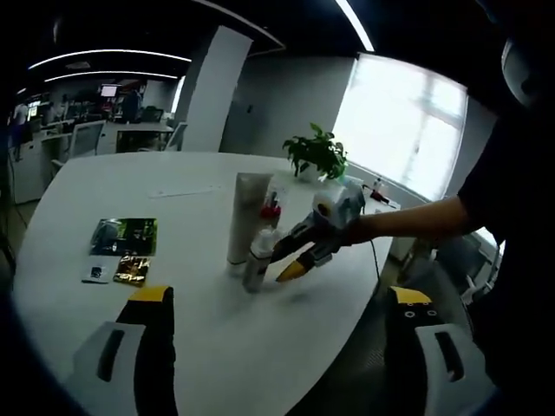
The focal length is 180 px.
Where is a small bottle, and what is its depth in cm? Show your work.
Pixel: (258, 257)
Edges: (248, 257), (269, 263)
Size in the image = sqrt((269 - 248)^2 + (263 - 257)^2) = 22 px
Actual size: about 3.2 cm
Distance = focal length * actual size / size in the image = 180 * 3.2 / 22 = 26.2 cm
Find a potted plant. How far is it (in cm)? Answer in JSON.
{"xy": [316, 156], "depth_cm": 100.7}
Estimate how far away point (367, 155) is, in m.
2.22
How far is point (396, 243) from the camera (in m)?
2.06
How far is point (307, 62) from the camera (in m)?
2.41
